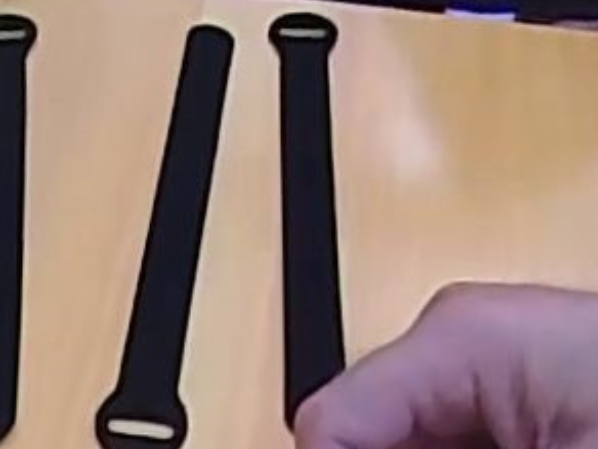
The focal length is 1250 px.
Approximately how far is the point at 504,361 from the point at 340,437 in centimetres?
4.5

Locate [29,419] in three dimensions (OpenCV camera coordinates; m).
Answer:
(-0.082, 0.059, 0.375)

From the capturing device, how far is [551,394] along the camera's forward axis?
312 mm

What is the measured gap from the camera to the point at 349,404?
32.0 centimetres

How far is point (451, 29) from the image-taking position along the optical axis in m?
0.51

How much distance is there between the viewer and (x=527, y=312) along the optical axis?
0.32 metres

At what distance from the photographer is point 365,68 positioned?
508 millimetres

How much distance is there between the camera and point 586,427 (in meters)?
0.31

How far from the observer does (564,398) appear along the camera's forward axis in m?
0.31

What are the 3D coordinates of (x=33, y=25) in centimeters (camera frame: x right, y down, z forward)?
(-10.6, -8.0, 49.1)

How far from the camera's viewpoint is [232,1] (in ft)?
1.69

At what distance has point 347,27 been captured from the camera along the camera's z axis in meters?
0.51

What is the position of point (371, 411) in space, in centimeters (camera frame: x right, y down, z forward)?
(1.8, 4.7, 31.8)
